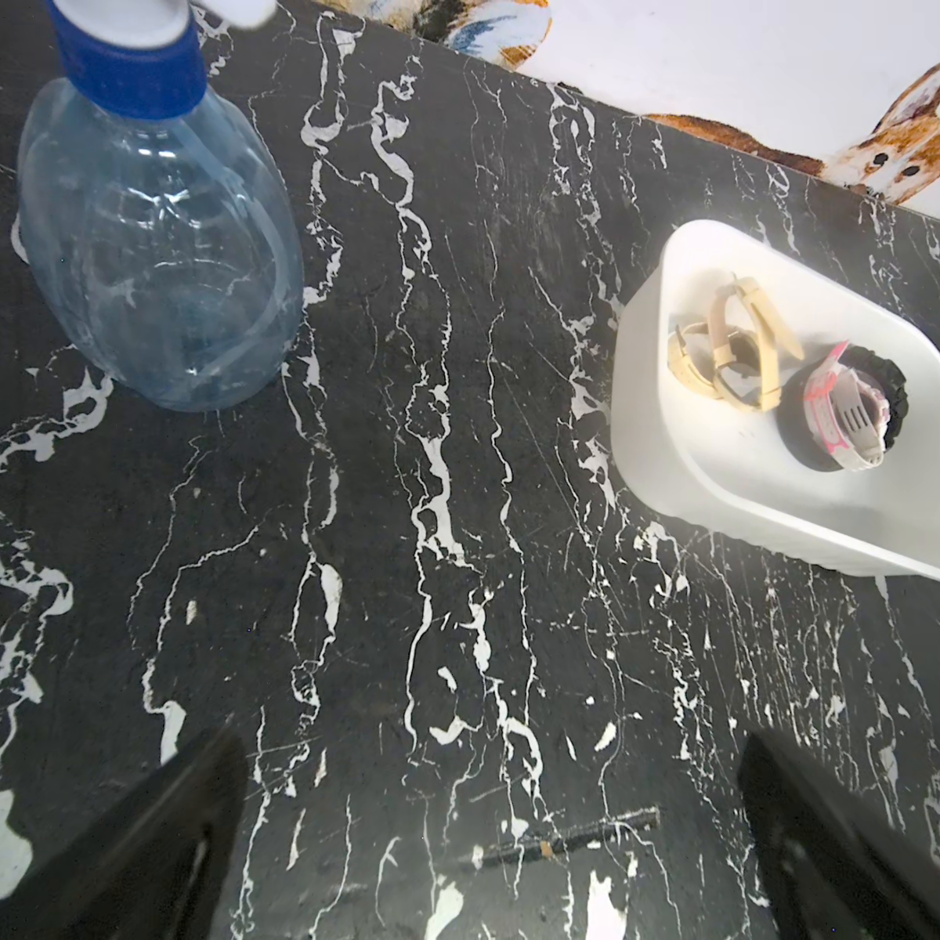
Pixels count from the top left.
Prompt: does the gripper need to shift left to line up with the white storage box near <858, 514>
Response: no

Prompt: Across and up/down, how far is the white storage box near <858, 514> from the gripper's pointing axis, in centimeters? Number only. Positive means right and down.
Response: (25.3, 11.0)

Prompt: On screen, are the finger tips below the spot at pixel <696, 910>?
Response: no

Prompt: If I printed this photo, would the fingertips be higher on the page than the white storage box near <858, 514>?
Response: no

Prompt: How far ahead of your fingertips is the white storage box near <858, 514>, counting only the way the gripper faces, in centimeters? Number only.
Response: 24.7

